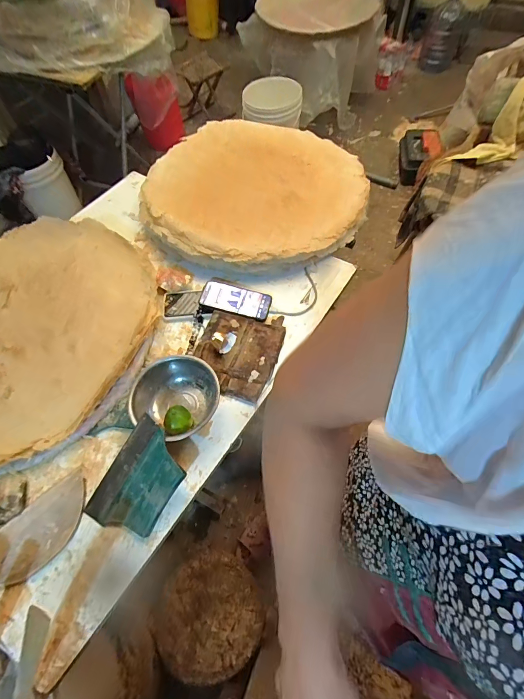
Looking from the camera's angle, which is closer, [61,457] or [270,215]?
[61,457]

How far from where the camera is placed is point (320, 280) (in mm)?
845

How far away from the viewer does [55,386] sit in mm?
704

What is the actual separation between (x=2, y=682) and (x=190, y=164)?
119.2 centimetres

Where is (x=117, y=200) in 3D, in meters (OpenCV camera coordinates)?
(-0.447, -0.461, 1.062)

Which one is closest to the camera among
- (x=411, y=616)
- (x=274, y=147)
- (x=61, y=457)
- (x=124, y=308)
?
(x=411, y=616)

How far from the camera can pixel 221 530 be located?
1161 millimetres

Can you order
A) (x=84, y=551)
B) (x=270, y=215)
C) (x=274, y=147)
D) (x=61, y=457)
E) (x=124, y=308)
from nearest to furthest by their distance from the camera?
(x=84, y=551) < (x=61, y=457) < (x=124, y=308) < (x=270, y=215) < (x=274, y=147)

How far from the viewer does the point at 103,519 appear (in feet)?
1.913

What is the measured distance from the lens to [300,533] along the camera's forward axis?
0.959 feet

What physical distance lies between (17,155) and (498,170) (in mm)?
2061

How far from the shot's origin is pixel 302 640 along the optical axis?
0.956 feet

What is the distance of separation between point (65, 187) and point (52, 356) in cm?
163.4

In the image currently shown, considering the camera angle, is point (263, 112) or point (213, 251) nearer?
point (213, 251)

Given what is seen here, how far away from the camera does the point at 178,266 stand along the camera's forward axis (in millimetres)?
874

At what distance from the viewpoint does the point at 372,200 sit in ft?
6.172

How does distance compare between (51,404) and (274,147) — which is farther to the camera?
(274,147)

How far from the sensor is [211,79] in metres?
2.313

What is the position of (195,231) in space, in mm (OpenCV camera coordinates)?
(-160, -282, 821)

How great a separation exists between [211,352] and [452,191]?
0.880 metres

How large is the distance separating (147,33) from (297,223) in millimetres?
1560

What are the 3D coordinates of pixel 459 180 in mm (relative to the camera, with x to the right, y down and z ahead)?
(589, -506, 1027)

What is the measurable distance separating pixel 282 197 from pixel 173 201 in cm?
29.8
